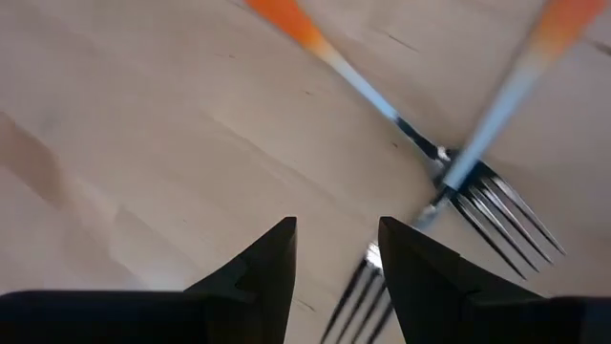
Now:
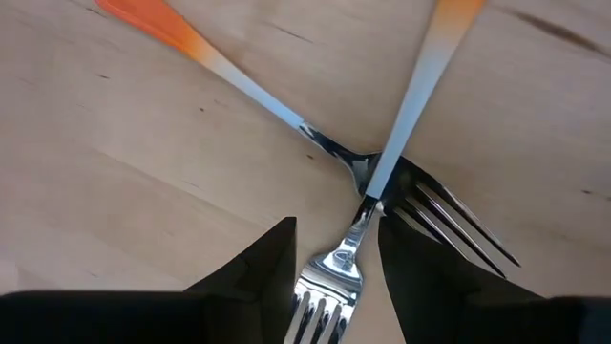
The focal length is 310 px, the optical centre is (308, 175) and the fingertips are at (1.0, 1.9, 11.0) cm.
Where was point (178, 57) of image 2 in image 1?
[296, 48]
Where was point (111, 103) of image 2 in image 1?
[232, 79]
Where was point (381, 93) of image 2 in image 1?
[468, 98]
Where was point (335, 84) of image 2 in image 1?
[429, 87]
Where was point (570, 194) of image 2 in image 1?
out of view
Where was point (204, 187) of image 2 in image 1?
[295, 159]
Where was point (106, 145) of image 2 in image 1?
[219, 114]
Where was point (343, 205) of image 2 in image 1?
[416, 192]
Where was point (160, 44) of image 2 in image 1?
[284, 35]
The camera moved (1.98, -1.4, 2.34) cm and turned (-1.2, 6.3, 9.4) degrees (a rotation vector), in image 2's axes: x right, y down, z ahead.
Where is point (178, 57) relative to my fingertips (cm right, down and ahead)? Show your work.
Match in image 1: (296, 48)
Lens distortion: small
With the camera's turn undone = (296, 48) rotated by (1.2, -6.3, -9.4) degrees = (240, 45)
Shift in x = 240 - 178 = 62 px
Pixels from centre = 240 - 308 = -68 px
Depth = (focal length * move right - pixels from centre * move ahead) / shift = (310 * 1.98 - (-68) * 2.34) / 62 = (613.8 - (-159.12)) / 62 = 772.92 / 62 = 12.5 cm
Right of the camera = (x - centre x) * depth / focal length = (178 - 308) * 12.5 / 310 = -5.2 cm
Down from the camera = (y - centre y) * depth / focal length = (57 - 175) * 12.5 / 310 = -4.8 cm
Offset = (right, down, depth) - fingertips = (-5.2, -4.8, 12.5) - (1.0, 1.9, 11.0) = (-6.2, -6.7, 1.5) cm
If I closed now, would that point be between the fingertips? no
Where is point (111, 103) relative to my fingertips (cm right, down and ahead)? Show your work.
Match in image 1: (232, 79)
Lens distortion: small
With the camera's turn undone = (232, 79) rotated by (1.2, -6.3, -9.4) degrees = (178, 85)
Shift in x = 178 - 111 = 67 px
Pixels from centre = 178 - 308 = -130 px
Depth = (focal length * move right - pixels from centre * move ahead) / shift = (310 * 1.98 - (-130) * 2.34) / 67 = (613.8 - (-304.2)) / 67 = 918 / 67 = 13.7 cm
Right of the camera = (x - centre x) * depth / focal length = (111 - 308) * 13.7 / 310 = -8.7 cm
Down from the camera = (y - centre y) * depth / focal length = (103 - 175) * 13.7 / 310 = -3.2 cm
Offset = (right, down, depth) - fingertips = (-8.7, -3.2, 13.7) - (1.0, 1.9, 11.0) = (-9.7, -5.1, 2.7) cm
If I closed now, would that point be between the fingertips? no
